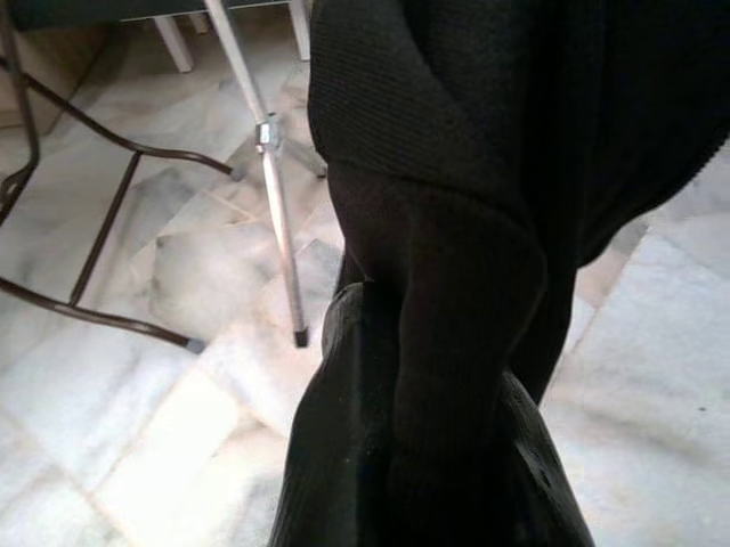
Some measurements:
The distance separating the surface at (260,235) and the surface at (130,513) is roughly 558 millimetres.
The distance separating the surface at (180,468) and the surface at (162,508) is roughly 62 millimetres.
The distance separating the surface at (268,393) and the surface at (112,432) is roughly 282 millimetres.
